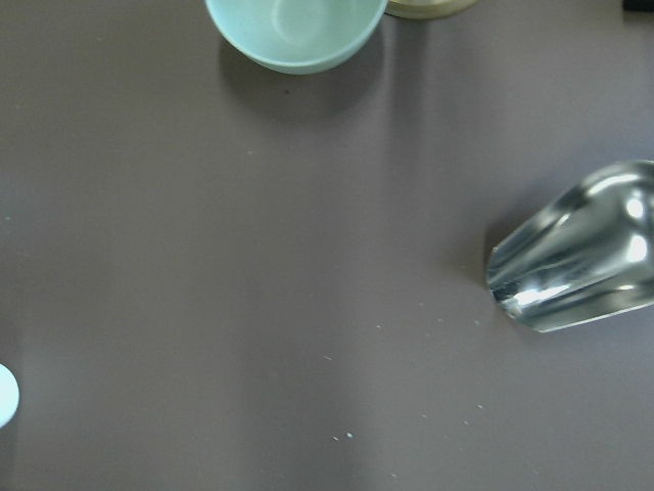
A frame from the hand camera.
Input: Which is farther from the spot the photo was taken from, the metal scoop seen at (577, 250) or pixel (136, 207)?
Output: pixel (136, 207)
Input: Depth of pixel (548, 314) from the viewer in inches?
Output: 13.7
Input: quick check: pixel (614, 432) or pixel (62, 91) closer to cam?
Output: pixel (614, 432)
Input: Estimate depth: pixel (11, 289). (in inches)
Output: 15.5
